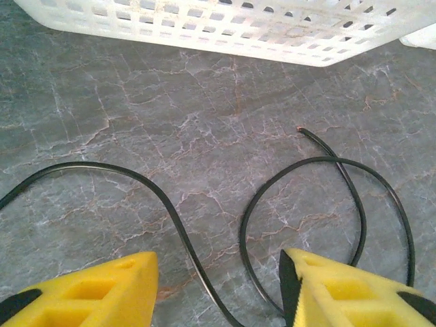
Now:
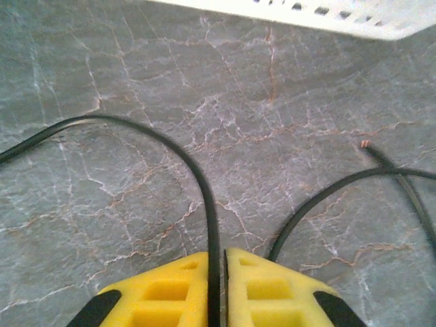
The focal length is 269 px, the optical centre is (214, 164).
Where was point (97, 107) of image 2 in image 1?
[107, 126]
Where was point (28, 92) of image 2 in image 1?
[53, 117]
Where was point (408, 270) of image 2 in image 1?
[335, 231]
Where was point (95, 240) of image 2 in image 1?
[116, 224]
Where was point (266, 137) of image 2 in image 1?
[234, 142]
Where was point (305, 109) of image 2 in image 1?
[262, 120]
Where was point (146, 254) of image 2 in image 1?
[153, 232]
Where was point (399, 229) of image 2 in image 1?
[329, 203]
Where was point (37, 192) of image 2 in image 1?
[69, 192]
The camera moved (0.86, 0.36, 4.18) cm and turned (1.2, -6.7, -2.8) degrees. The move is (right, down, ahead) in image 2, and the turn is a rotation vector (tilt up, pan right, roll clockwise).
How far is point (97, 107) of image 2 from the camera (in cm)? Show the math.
Same point in image 1: (107, 126)
Lens distortion: small
With the camera's turn undone = (107, 126) rotated by (-1.2, 6.7, 2.8) degrees = (144, 129)
Disparity in x = 144 - 97 = 47 px
Pixels from centre = 144 - 214 = -70 px
Depth = (focal length * move right - pixels from centre * move ahead) / disparity = (269 * 0.86 - (-70) * 4.18) / 47 = (231.34 - (-292.6)) / 47 = 523.94 / 47 = 11.1 cm
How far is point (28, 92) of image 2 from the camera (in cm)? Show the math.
Same point in image 1: (53, 117)
Lens distortion: small
With the camera's turn undone = (53, 117) rotated by (-1.2, 6.7, 2.8) degrees = (96, 119)
Disparity in x = 96 - 28 = 68 px
Pixels from centre = 96 - 214 = -118 px
Depth = (focal length * move right - pixels from centre * move ahead) / disparity = (269 * 0.86 - (-118) * 4.18) / 68 = (231.34 - (-493.24)) / 68 = 724.58 / 68 = 10.7 cm
